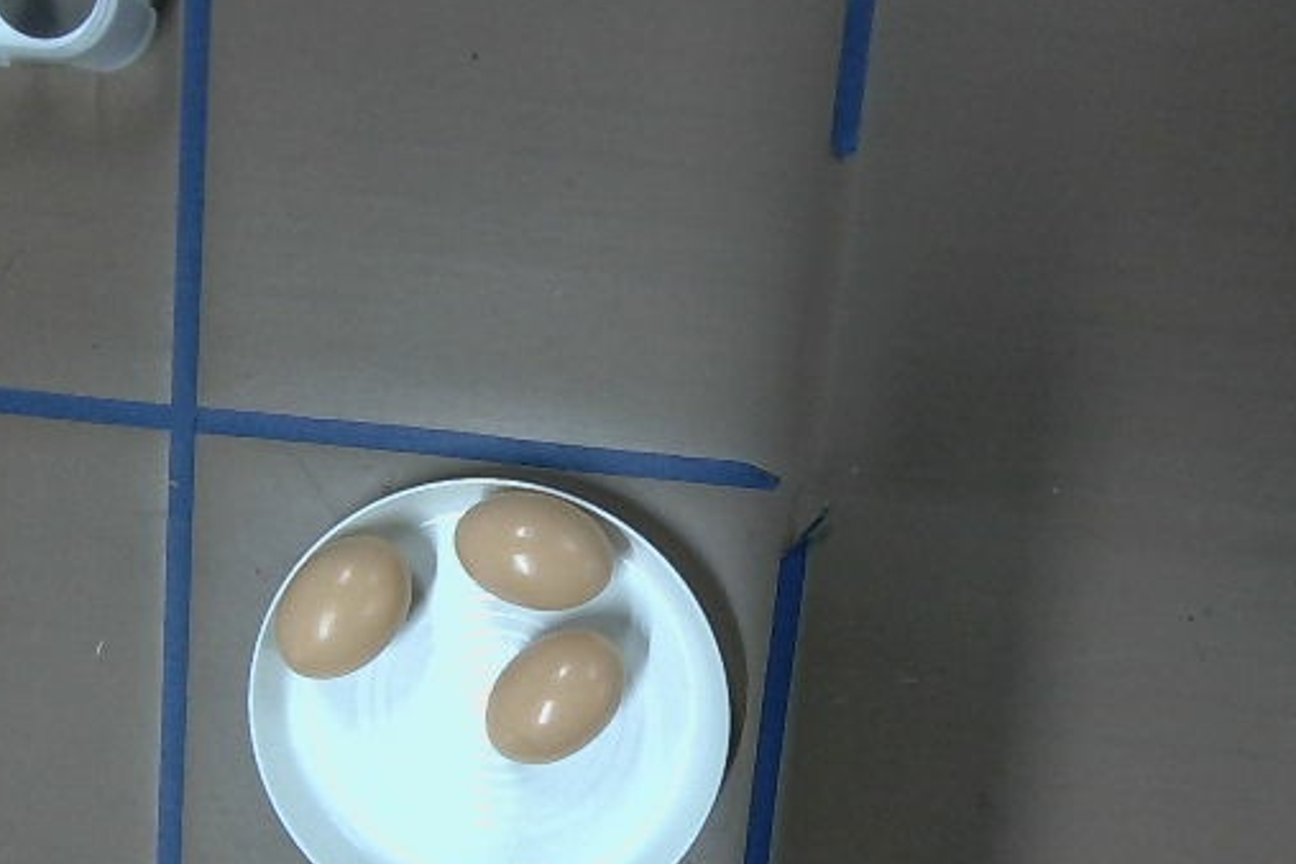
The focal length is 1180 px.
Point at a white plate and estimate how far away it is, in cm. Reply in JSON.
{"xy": [384, 775], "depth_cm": 46.6}
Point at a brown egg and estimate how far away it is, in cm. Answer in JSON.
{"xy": [343, 607], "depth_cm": 42.3}
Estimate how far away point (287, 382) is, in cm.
44.8
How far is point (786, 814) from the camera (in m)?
0.467
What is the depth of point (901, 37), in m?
0.418
